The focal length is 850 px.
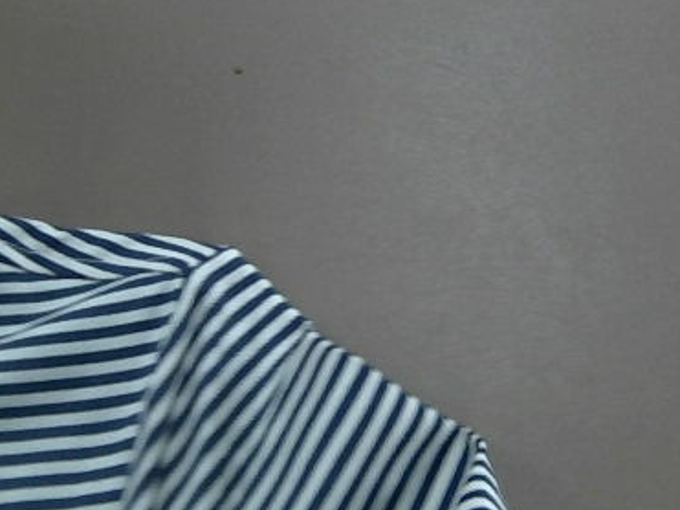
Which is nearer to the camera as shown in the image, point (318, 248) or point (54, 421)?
point (54, 421)

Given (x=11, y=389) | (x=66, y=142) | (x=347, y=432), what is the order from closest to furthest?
(x=347, y=432)
(x=11, y=389)
(x=66, y=142)

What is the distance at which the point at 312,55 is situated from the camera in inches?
11.93

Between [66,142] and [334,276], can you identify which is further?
[66,142]

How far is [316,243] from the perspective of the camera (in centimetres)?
26.5

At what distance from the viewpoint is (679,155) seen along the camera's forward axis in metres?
0.278

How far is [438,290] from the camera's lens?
25.5 centimetres

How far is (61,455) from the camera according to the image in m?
0.239

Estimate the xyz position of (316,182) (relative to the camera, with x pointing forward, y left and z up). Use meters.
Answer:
(0.276, 0.008, 0.024)

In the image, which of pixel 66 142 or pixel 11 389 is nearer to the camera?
pixel 11 389

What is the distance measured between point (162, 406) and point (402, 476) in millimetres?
70

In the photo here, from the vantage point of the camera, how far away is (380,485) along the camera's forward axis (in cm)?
21.8

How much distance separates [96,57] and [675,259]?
20.9 cm

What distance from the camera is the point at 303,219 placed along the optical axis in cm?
26.9

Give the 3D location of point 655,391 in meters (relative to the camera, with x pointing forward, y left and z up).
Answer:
(0.238, -0.089, -0.039)

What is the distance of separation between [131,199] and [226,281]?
4.8 centimetres

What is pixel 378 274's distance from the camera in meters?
0.259

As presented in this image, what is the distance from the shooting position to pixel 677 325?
248 millimetres

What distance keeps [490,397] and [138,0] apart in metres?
0.196

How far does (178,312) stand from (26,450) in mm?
56

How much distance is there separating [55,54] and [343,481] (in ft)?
0.614

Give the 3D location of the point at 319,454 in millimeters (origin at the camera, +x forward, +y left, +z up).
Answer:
(223, 5, -52)

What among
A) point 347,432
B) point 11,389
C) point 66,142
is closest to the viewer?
point 347,432
